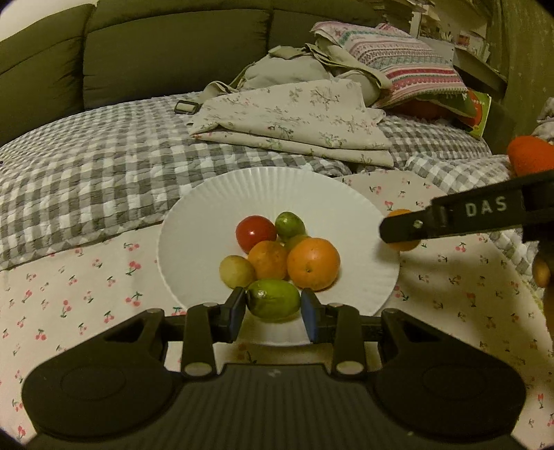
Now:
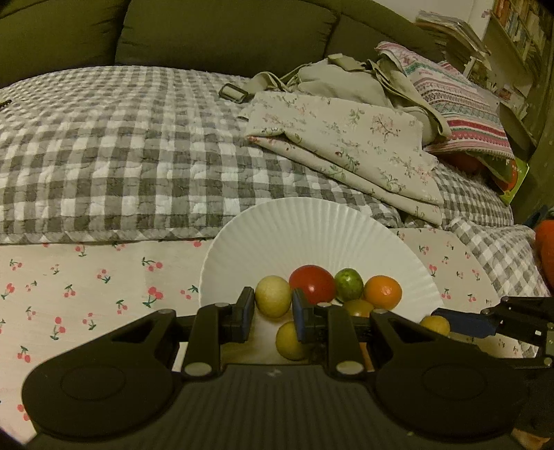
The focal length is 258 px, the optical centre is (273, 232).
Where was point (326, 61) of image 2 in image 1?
[268, 56]
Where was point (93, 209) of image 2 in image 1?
[83, 218]
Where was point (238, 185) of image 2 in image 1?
[188, 173]
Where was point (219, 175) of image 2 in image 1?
[173, 170]
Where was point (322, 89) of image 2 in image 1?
[263, 82]
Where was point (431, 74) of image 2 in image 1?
[363, 38]
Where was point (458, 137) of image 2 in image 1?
[401, 86]
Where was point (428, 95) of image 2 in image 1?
[364, 57]
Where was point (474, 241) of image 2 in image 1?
[433, 172]
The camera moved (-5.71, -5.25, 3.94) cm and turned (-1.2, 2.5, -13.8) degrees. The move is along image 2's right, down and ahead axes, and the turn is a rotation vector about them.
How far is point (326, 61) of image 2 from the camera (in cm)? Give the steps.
Match in image 1: (268, 56)
Lens distortion: too large to triangulate
Estimated depth ≈ 54.7 cm
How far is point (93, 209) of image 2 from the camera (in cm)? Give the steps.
Match in image 1: (83, 218)
Lens distortion: too large to triangulate
Estimated depth ≈ 18.1 cm
